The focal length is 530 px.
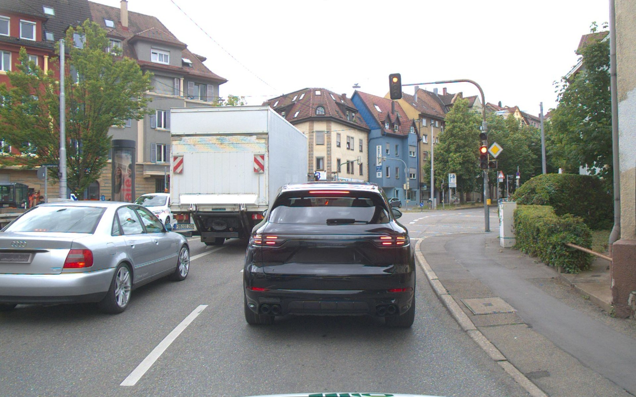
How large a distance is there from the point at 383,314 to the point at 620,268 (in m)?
2.94

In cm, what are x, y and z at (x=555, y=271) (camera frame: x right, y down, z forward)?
(395, 123, 909)

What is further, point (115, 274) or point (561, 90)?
point (561, 90)

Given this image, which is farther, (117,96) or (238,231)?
(117,96)

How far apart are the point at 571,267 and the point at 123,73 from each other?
84.1 ft

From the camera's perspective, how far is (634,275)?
20.3 ft

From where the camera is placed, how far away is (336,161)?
70.6m

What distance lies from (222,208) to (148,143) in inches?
1659

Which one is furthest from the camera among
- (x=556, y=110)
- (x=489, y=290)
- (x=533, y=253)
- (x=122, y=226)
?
(x=556, y=110)

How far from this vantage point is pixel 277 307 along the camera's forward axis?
5.65 metres

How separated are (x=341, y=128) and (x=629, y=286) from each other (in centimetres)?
6659

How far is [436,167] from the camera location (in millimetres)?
64801

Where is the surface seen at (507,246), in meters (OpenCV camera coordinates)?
(4.46, 1.18, 12.94)

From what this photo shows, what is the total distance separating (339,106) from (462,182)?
19.8 m

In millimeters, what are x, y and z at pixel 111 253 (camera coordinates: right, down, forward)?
(-2592, 681, 6539)

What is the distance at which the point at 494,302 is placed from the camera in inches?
279

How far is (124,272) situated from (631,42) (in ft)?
22.3

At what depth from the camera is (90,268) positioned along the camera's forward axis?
6.18m

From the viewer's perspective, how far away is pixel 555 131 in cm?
1739

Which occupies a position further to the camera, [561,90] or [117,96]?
[117,96]

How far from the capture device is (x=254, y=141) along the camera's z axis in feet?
43.3

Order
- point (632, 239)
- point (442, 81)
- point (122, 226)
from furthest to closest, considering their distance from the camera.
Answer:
point (442, 81) > point (122, 226) > point (632, 239)

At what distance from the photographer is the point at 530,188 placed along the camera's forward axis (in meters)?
16.1
